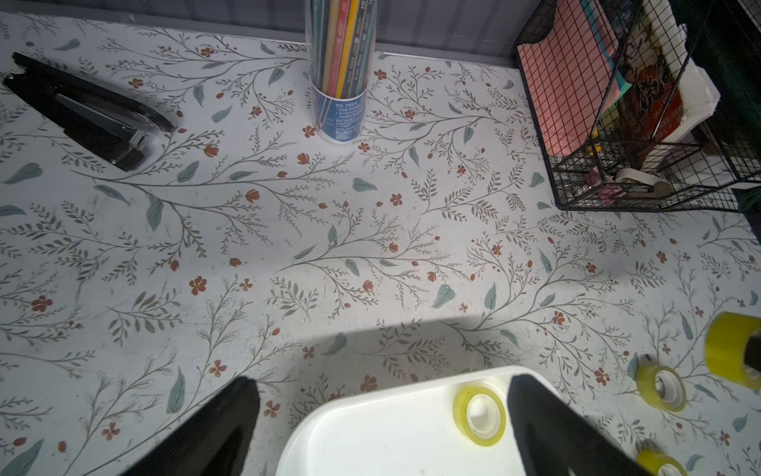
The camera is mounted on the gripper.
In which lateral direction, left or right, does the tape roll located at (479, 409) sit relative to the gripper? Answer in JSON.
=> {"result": "right"}
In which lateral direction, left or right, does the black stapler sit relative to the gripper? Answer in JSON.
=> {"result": "left"}
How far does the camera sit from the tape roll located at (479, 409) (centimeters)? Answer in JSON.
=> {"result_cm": 27.8}
